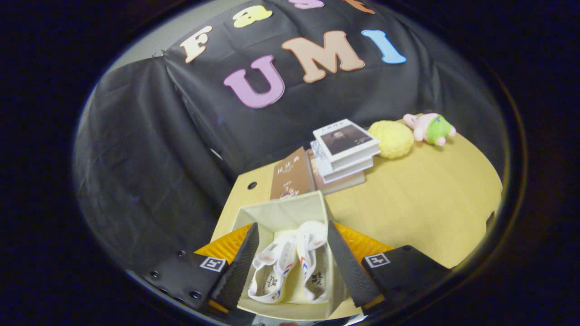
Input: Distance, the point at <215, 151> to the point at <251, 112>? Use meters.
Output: 0.394
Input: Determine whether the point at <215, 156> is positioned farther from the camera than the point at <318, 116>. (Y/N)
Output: Y
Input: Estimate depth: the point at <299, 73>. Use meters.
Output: 0.633
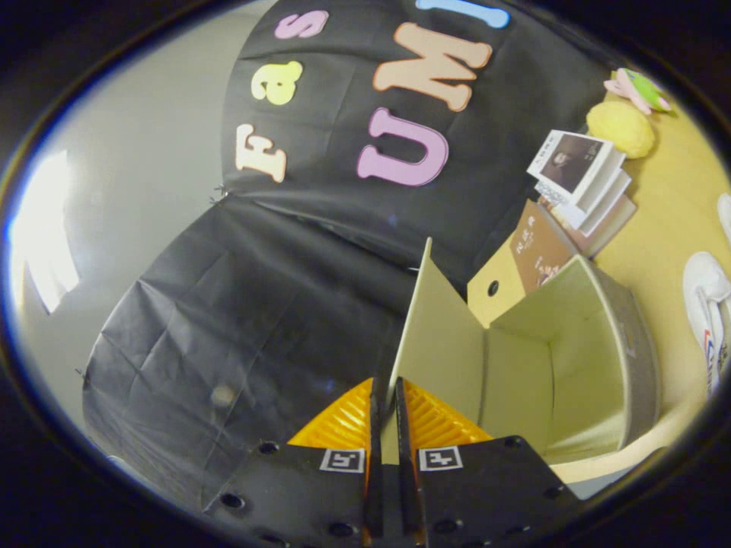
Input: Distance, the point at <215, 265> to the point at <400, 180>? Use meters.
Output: 0.815
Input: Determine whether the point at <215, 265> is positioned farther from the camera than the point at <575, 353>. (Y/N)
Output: Y
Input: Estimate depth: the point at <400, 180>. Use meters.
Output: 0.895
